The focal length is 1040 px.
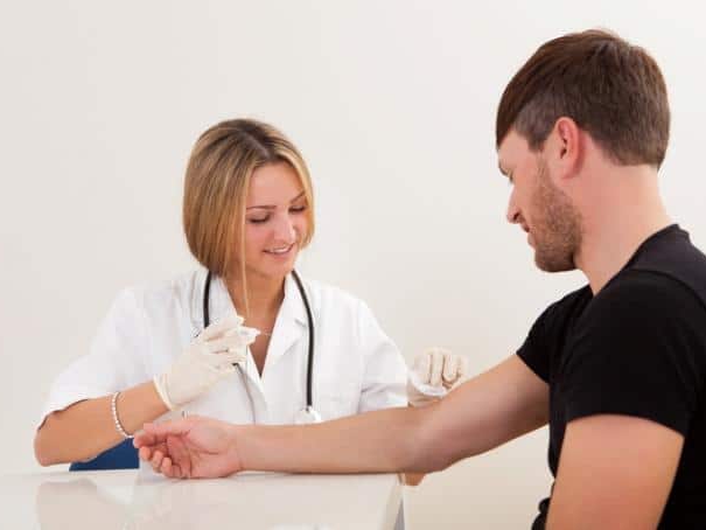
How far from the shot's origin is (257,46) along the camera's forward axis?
8.84ft

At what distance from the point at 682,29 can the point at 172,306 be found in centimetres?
140

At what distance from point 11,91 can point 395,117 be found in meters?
1.06

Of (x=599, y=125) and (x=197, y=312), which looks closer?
(x=599, y=125)

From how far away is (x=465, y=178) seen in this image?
2616 millimetres

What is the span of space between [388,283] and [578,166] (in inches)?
53.5

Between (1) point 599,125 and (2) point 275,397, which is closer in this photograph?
(1) point 599,125

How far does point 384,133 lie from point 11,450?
1.37 m

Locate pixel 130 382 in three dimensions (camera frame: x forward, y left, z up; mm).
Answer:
(2179, 469, -247)

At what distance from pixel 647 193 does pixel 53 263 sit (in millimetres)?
1911

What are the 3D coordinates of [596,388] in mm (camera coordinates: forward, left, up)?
(1130, -265, -134)

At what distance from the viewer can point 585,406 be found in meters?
1.14

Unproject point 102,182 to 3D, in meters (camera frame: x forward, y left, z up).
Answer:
(2.77, 0.67, 0.22)

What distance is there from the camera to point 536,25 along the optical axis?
2588 mm

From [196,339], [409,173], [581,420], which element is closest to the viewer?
[581,420]

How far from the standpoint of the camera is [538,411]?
1.60 m

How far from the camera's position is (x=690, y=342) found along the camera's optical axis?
1.12 m

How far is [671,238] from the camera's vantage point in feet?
4.10

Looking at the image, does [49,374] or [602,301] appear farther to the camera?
[49,374]

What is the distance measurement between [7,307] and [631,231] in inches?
80.4

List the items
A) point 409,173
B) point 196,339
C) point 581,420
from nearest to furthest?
point 581,420, point 196,339, point 409,173

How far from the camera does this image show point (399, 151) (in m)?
2.63

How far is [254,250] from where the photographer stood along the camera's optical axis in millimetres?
2147
